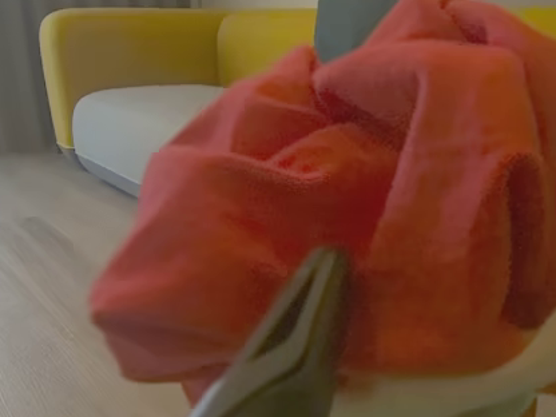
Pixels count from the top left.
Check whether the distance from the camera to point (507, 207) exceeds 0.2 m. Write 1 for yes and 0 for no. 0
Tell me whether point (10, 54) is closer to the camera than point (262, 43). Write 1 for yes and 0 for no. 0
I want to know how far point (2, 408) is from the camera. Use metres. 1.28
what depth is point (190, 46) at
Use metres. 2.90
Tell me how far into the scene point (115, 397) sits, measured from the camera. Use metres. 1.25
